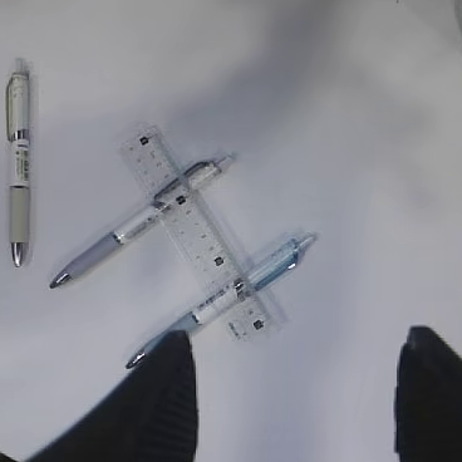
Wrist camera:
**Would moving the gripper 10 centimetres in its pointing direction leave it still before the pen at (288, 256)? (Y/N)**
Y

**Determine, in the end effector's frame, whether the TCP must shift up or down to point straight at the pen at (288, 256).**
down

